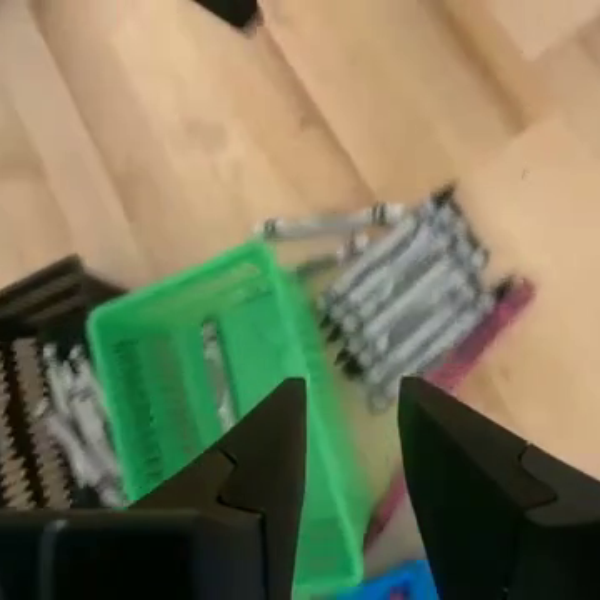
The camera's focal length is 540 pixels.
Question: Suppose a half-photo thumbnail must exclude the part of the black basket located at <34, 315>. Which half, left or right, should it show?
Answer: right

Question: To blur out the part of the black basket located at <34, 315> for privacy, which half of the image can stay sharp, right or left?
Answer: right

